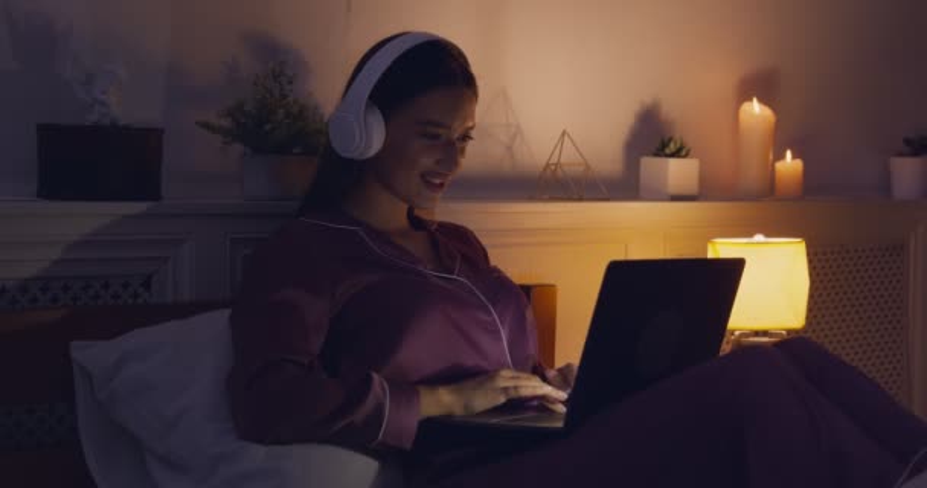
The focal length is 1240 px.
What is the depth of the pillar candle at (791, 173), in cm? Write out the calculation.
Endpoints: (789, 148), (789, 198)
Real size ~ 12.3 cm
Size in pixels = 198 - 148 = 50 px
Distance = focal length * real size / size in pixels = 1240 * 12.3 / 50 = 305.0 cm
